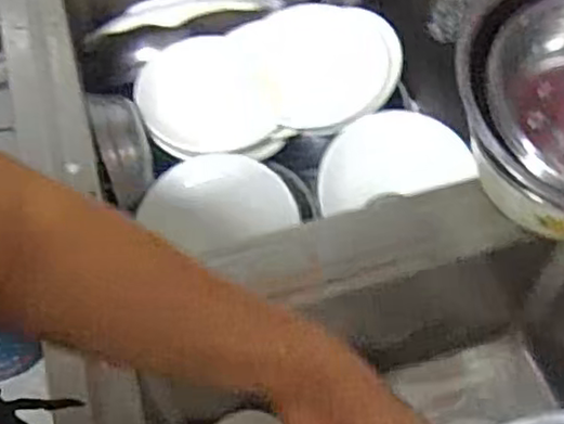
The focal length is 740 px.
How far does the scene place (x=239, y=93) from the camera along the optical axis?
2.978 ft

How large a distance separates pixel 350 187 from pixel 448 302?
0.566 feet

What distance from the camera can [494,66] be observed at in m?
0.588

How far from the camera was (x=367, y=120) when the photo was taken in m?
0.822

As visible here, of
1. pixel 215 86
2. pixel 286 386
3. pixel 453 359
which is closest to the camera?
pixel 286 386

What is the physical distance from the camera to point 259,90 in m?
0.908

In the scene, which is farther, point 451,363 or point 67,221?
point 451,363

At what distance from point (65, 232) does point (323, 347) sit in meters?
0.158

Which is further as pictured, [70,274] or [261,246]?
[261,246]

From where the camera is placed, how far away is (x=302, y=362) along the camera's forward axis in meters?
0.426

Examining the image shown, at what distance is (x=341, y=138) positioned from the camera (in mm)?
835

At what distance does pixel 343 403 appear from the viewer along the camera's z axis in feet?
1.392

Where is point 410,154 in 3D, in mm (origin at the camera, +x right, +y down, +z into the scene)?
(145, -65, 825)

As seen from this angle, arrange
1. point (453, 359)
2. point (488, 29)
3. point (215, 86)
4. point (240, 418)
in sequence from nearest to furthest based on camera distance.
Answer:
point (488, 29) < point (240, 418) < point (453, 359) < point (215, 86)

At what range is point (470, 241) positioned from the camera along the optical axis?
62.5 centimetres

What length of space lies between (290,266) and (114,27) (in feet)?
1.401

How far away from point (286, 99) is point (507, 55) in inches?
14.45

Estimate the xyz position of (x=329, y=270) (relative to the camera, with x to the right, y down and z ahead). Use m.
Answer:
(0.039, 0.048, 0.608)

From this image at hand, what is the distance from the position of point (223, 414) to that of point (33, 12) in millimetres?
454

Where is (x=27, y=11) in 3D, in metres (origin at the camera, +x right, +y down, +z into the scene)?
(-0.263, -0.208, 0.767)

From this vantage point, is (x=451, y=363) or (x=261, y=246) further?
(x=451, y=363)

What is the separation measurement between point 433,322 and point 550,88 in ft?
0.986

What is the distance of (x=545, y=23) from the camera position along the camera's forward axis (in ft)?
1.931
